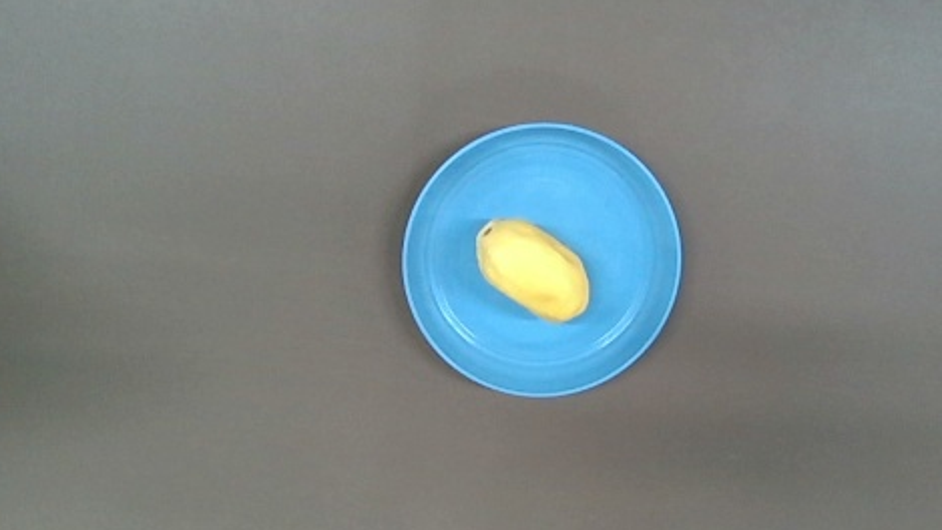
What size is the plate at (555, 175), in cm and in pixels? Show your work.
True size ~ 19.9 cm
Edges: (404, 259), (681, 259)
Apparent size = 681 - 404 = 277 px
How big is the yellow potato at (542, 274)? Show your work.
True size ~ 8.7 cm
Edges: (480, 233), (587, 305)
Apparent size = sqrt((587 - 480)**2 + (305 - 233)**2) = 129 px
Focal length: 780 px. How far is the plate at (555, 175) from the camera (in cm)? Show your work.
Distance from the camera = focal length * true size / apparent size = 780 * 19.9 / 277 = 56.0 cm
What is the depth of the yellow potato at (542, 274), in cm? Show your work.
Distance from the camera = focal length * true size / apparent size = 780 * 8.7 / 129 = 52.6 cm
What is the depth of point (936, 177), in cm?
58.3
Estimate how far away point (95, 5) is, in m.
0.521
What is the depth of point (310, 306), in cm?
57.4
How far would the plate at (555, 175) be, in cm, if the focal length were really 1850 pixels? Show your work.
Distance from the camera = focal length * true size / apparent size = 1850 * 19.9 / 277 = 132.9 cm
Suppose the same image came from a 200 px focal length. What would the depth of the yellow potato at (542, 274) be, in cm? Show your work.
Distance from the camera = focal length * true size / apparent size = 200 * 8.7 / 129 = 13.5 cm
